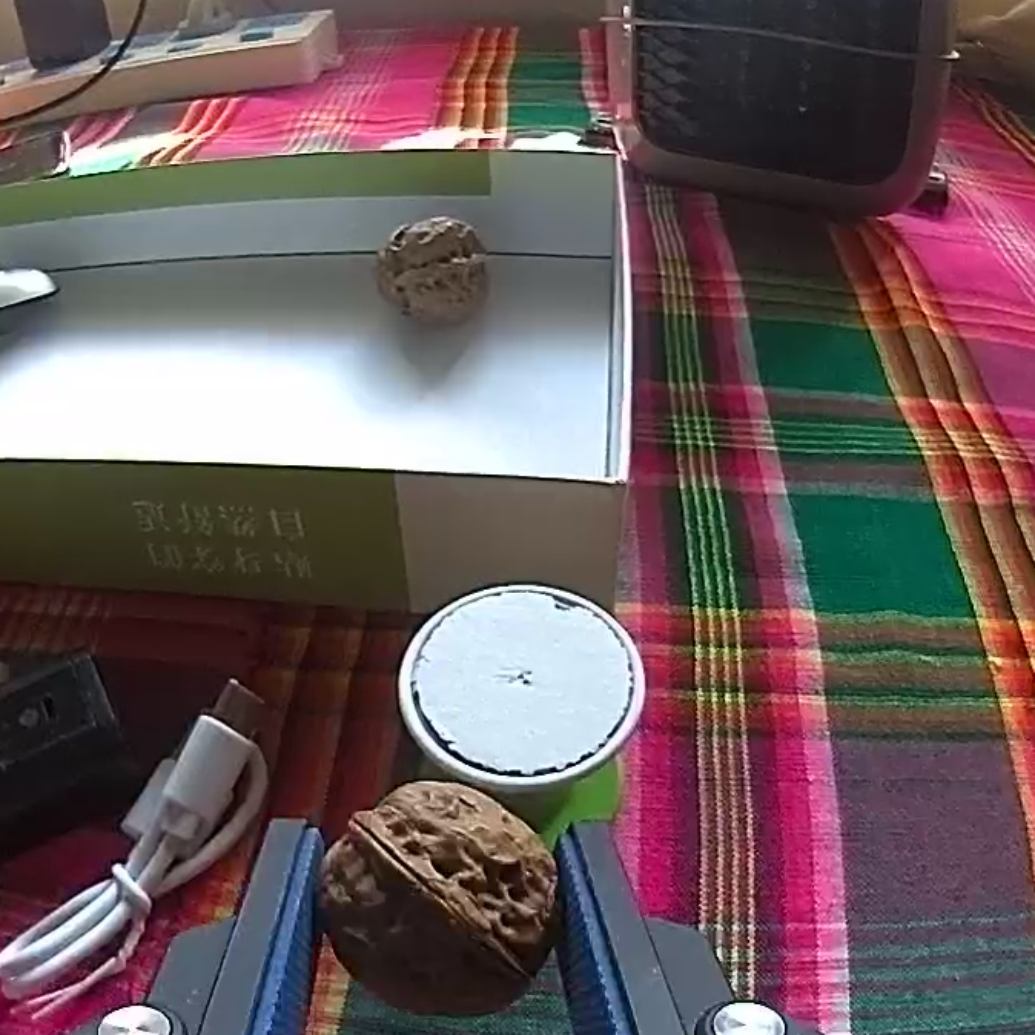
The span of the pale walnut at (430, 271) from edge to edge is 2.8 centimeters.
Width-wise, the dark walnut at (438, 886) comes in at 2.8 centimeters.
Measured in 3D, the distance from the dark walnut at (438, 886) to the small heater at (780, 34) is 27.2 centimeters.
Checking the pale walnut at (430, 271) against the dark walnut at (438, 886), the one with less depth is the dark walnut.
